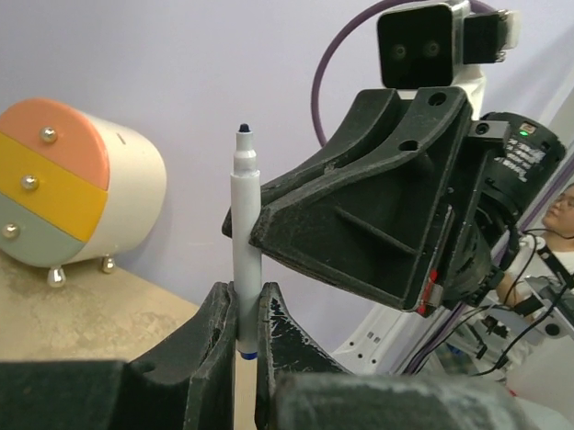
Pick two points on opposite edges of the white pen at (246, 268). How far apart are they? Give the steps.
Actual size ~ 7.8 cm
Edge pixels: (245, 124), (248, 359)
Apparent size = sqrt((248 - 245)**2 + (359 - 124)**2) = 235 px
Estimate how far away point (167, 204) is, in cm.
76.7
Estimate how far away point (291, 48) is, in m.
0.674
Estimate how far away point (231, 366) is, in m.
0.092
